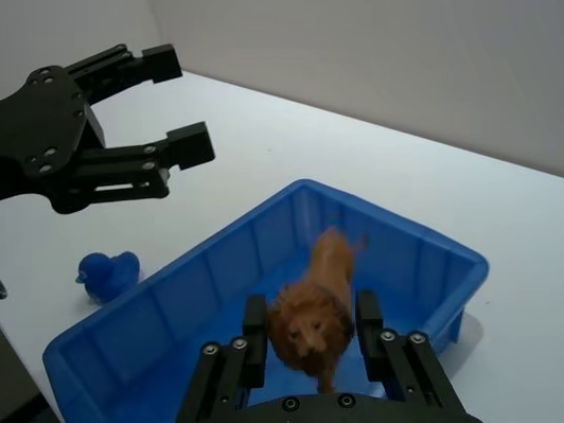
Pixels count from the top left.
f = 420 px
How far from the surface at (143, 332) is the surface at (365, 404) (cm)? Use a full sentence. A straight line from the surface at (365, 404) to the surface at (143, 332) would be 22.9 cm long.
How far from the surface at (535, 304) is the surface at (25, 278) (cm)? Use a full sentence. A straight line from the surface at (25, 278) to the surface at (535, 304) would be 46.9 cm long.
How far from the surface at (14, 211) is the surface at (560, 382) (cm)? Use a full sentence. A straight line from the surface at (560, 382) to the surface at (14, 211) would be 58.3 cm long.
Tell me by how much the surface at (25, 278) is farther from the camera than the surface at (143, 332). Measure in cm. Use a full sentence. The difference in camera distance, the surface at (25, 278) minus the surface at (143, 332), is 12.3 cm.
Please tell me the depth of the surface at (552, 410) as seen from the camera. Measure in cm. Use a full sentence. Along the camera's viewing axis, the surface at (552, 410) is 26.4 cm out.
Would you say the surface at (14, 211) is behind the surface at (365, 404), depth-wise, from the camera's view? yes
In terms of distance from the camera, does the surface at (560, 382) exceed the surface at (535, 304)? no
